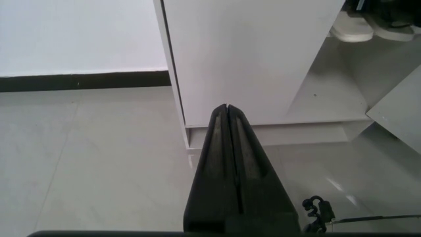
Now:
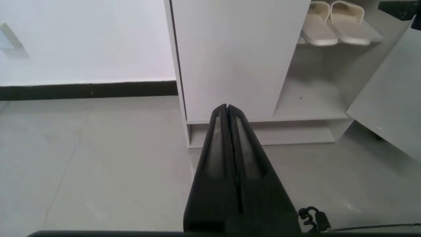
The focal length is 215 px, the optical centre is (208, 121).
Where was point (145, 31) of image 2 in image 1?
[133, 14]
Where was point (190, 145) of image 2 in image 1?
[189, 145]
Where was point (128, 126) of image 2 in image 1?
[120, 122]
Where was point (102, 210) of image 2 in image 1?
[94, 221]
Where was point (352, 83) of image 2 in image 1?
[377, 81]
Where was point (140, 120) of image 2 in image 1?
[133, 115]
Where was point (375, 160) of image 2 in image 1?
[392, 163]
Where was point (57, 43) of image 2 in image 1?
[29, 28]
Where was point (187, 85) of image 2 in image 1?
[184, 89]
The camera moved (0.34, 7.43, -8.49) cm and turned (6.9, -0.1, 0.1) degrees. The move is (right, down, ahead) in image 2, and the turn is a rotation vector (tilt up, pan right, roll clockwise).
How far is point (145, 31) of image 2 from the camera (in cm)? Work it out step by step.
Match in image 1: (133, 14)
Lens distortion: small
Without the rotation = (133, 14) rotated by (-6.9, 0.1, -0.1) degrees = (137, 45)
Disparity in y = 45 - 31 = 14 px
Pixels from centre = 45 - 121 = -76 px
Depth = (focal length × move down - pixels from centre × move ahead) / disparity = (215 × 7.43 - (-76) × (-8.49)) / 14 = (1597.45 - 645.24) / 14 = 952.21 / 14 = 68.0 cm
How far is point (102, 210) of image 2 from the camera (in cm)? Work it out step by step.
Match in image 1: (94, 221)
Lens distortion: small
Without the rotation = (94, 221) rotated by (-6.9, 0.1, -0.1) degrees = (87, 255)
Disparity in y = 255 - 210 = 45 px
Pixels from centre = 255 - 121 = 134 px
Depth = (focal length × move down - pixels from centre × move ahead) / disparity = (215 × 7.43 - 134 × (-8.49)) / 45 = (1597.45 - (-1137.66)) / 45 = 2735.11 / 45 = 60.8 cm
